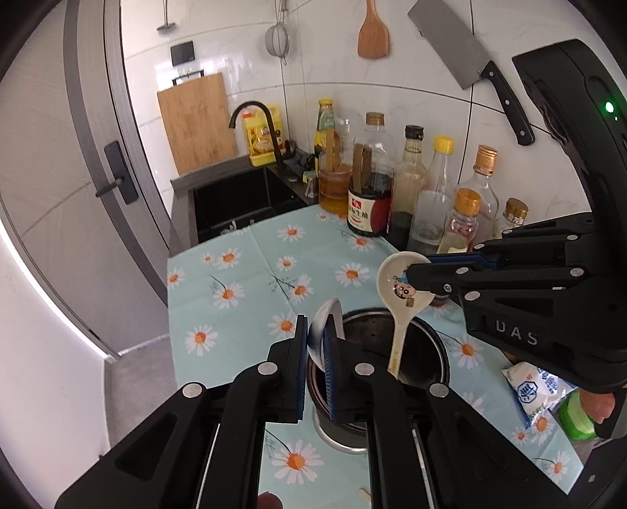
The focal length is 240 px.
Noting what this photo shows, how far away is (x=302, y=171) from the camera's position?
2.442 feet

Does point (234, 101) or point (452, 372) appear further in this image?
point (234, 101)

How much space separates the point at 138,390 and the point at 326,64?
183.2 centimetres

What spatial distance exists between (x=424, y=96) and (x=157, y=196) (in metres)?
0.996

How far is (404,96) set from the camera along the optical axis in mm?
360

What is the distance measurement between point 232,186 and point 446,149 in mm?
795

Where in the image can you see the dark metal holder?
(423, 356)

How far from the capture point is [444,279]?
12.1 cm

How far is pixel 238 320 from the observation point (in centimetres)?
38.2

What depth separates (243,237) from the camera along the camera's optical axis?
0.548m

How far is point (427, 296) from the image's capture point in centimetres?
16.0

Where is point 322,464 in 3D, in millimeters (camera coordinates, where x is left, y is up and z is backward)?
(-9, -243, -215)

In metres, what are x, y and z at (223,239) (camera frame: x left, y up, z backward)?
(0.220, 0.053, -0.549)

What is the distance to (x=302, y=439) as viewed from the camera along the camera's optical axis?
24.2 cm

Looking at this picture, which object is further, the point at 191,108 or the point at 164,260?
the point at 164,260

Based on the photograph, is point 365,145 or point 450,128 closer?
point 450,128

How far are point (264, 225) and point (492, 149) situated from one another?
504 mm

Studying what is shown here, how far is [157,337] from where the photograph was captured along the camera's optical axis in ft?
4.210
